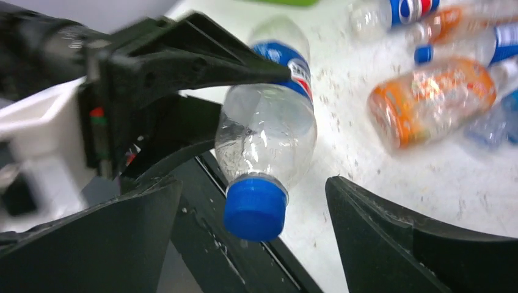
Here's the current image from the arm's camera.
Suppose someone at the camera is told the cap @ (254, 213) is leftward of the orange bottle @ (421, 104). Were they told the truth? Yes
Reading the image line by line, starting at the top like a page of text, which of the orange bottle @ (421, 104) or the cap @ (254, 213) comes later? The cap
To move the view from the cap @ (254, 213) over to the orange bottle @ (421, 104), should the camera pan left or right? Right
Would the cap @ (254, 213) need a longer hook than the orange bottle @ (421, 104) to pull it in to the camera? No
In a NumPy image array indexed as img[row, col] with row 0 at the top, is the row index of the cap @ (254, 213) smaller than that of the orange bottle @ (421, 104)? No
